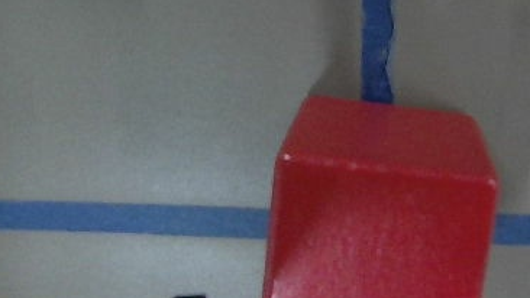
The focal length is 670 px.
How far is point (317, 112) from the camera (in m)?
0.18
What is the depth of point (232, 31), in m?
0.19
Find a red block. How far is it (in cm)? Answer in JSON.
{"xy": [387, 190], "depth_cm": 14.6}
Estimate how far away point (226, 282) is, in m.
0.21
